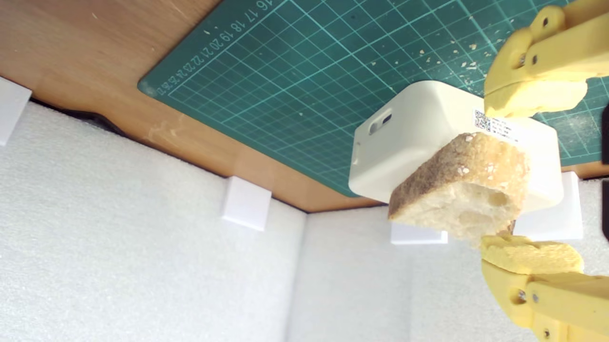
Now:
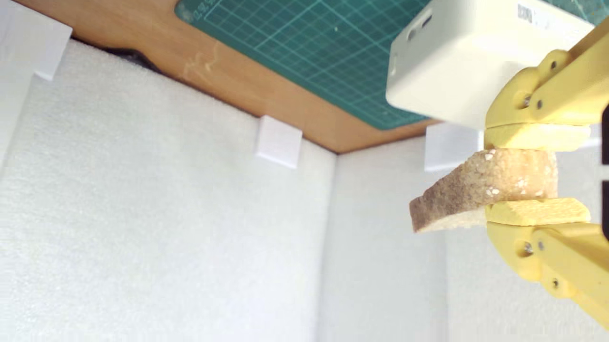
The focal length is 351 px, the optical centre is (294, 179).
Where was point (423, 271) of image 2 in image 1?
out of view
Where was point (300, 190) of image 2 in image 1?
[268, 252]
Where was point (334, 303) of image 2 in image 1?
out of view
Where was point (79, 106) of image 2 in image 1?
[32, 172]
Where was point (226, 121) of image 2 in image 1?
[192, 183]
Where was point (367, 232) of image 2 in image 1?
[334, 299]
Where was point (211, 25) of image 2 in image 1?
[176, 101]
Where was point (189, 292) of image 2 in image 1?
out of view
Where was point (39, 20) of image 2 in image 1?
out of view
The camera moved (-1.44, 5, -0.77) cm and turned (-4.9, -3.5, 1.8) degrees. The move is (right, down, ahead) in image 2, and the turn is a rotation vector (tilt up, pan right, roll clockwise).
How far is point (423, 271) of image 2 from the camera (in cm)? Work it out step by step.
In image 1: out of view, so can't triangulate
Estimated depth ≈ 45.3 cm
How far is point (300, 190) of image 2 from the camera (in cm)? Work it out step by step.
In image 1: (268, 252)
Lens distortion: small
With the camera's turn undone = (268, 252) rotated by (4.9, 3.5, -1.8) degrees = (292, 221)
Shift in y = 221 − 190 = 31 px
Pixels from centre = 221 − 179 = 42 px
Depth = (focal length × move down − pixels from centre × move ahead) / shift = (351 × 5 − 42 × (-0.77)) / 31 = (1755 − (-32.34)) / 31 = 1787.34 / 31 = 57.7 cm
